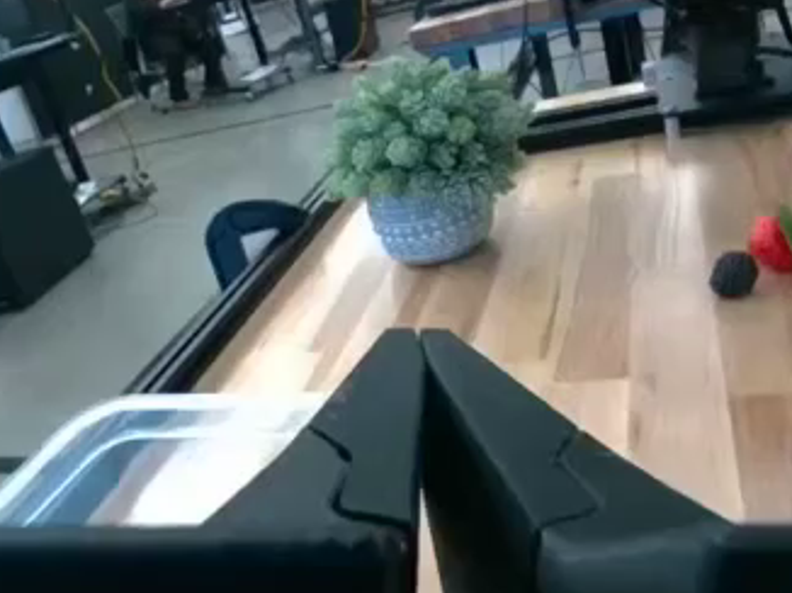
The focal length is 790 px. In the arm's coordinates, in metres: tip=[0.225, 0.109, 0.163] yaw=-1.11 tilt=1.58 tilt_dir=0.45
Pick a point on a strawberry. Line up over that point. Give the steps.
Strawberry: at (781, 241)
Going straight down, the gripper lands: below the image
Offset right in the image ≈ 0.188 m
Offset up in the image ≈ 0.307 m
Image right, in the arm's axes = (cos(yaw), sin(yaw)) = (cos(-1.11), sin(-1.11)) = (0.445, -0.896)
Image up, in the arm's axes = (-sin(yaw), cos(yaw)) = (0.896, 0.445)
Move = offset right × image right + offset up × image up = 0.188 × (0.445, -0.896) + 0.307 × (0.896, 0.445) = (0.359, -0.032) m
Goal = tip + move = (0.225, 0.109) + (0.359, -0.032) = (0.584, 0.077) m
Distance to move = √(0.359² + (-0.032)²) = 0.360 m
Already lined up (within 0.02 m)? 0.360 ≥ 0.02, so no
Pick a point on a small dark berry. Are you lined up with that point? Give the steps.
Small dark berry: at (732, 278)
Going straight down, the gripper lands: below the image
Offset right in the image ≈ 0.156 m
Offset up in the image ≈ 0.299 m
Image right, in the arm's axes = (cos(yaw), sin(yaw)) = (cos(-1.11), sin(-1.11)) = (0.445, -0.896)
Image up, in the arm's axes = (-sin(yaw), cos(yaw)) = (0.896, 0.445)
Move = offset right × image right + offset up × image up = 0.156 × (0.445, -0.896) + 0.299 × (0.896, 0.445) = (0.337, -0.007) m
Goal = tip + move = (0.225, 0.109) + (0.337, -0.007) = (0.562, 0.102) m
Distance to move = √(0.337² + (-0.007)²) = 0.337 m
Lined up (within 0.02 m)? 0.337 ≥ 0.02, so no
